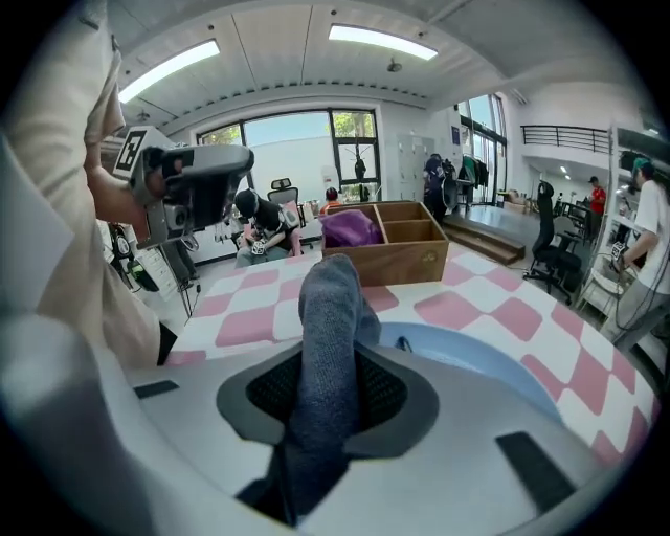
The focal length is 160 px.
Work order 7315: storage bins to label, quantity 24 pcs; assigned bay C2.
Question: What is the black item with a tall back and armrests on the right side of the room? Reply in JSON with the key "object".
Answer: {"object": "office chair"}

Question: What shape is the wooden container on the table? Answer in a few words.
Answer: A rectangular open box

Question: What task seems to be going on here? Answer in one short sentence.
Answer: Someone seems to be using hand-held grippers to handle a dark grey sock-like piece of fabric at a table.

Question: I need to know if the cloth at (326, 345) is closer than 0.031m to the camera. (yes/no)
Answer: no

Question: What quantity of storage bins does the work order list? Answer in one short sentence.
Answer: The work order lists 24 pcs of storage bins.

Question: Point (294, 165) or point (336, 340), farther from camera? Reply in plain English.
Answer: Of point (294, 165) and point (336, 340), the more remote from the camera is point (294, 165).

